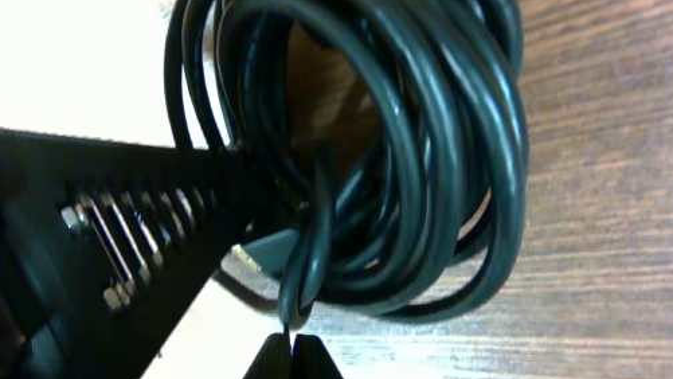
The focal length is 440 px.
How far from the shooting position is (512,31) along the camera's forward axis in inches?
3.82

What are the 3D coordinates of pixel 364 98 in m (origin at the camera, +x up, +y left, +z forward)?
(0.029, -0.009, 0.140)

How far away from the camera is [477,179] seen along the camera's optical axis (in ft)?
0.31

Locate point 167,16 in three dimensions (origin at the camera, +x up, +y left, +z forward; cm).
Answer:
(6.8, 6.6, 16.5)

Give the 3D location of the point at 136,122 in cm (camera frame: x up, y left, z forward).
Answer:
(2.9, 8.8, 18.5)

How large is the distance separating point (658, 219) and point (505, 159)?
0.188 feet

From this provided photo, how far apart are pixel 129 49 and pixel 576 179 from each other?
170 millimetres

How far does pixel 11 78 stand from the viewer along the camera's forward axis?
21.8 centimetres

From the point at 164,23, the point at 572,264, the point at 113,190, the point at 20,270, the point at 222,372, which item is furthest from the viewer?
the point at 222,372

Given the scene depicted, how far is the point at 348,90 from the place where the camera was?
141mm

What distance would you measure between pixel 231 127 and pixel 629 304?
0.12 meters

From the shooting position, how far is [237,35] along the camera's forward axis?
4.48 inches

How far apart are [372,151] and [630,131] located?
0.06m

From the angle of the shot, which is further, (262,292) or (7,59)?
(7,59)

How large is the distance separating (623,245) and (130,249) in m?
0.13

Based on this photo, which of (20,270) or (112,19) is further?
(112,19)

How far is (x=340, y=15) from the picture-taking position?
0.300 ft

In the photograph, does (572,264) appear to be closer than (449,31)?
No

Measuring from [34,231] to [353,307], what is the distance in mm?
78

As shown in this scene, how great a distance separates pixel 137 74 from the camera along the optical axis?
17.8 centimetres

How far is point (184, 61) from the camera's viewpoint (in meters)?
0.12

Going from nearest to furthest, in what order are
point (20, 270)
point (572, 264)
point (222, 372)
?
1. point (20, 270)
2. point (572, 264)
3. point (222, 372)

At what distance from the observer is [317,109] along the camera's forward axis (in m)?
0.15
